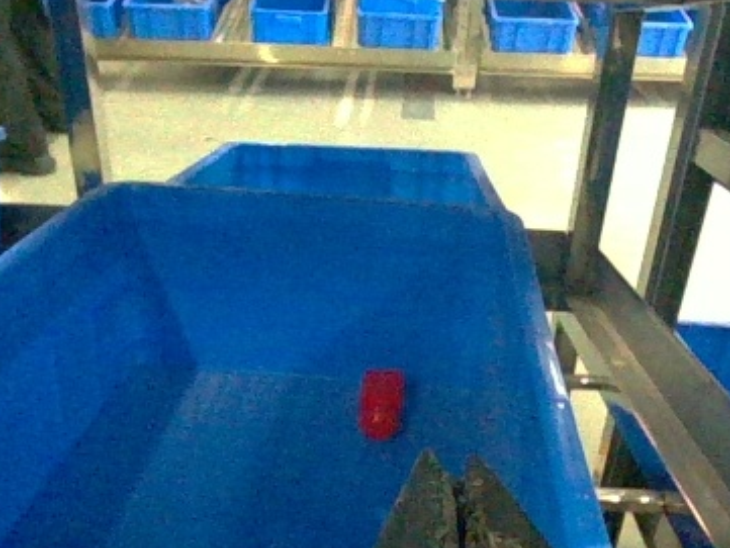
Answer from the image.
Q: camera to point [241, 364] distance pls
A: approx. 27.1in
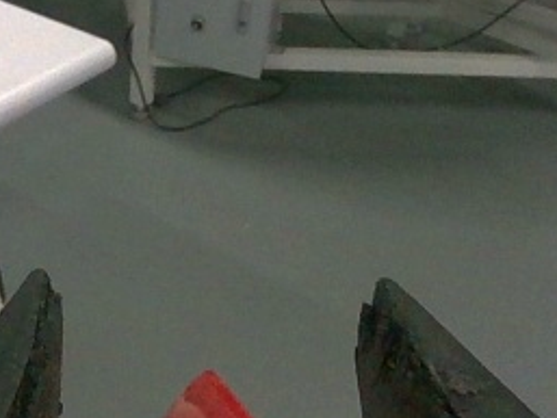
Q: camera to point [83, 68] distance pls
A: approx. 27.0in
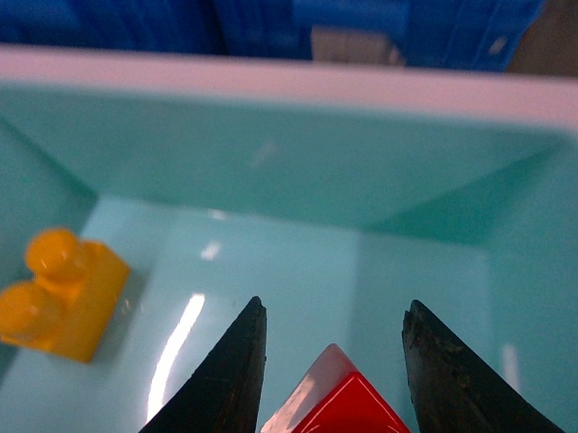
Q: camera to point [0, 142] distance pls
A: approx. 8.9in
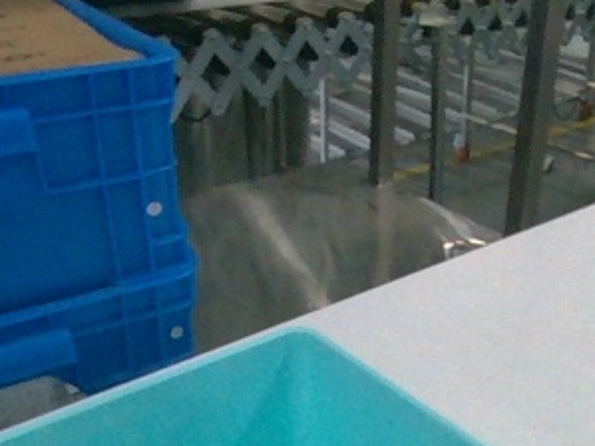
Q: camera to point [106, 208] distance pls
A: approx. 22.9in
